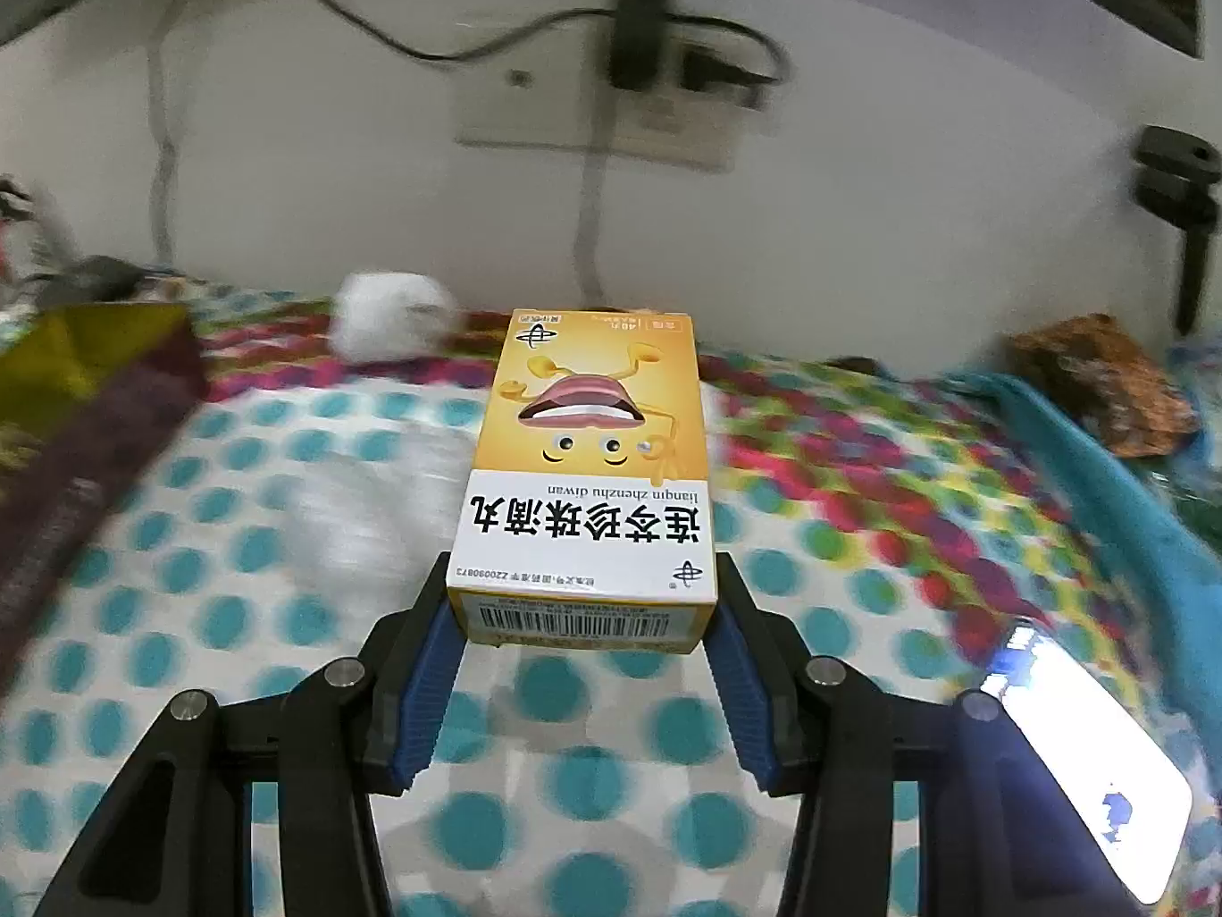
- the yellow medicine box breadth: 48 mm
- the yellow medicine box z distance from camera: 113 mm
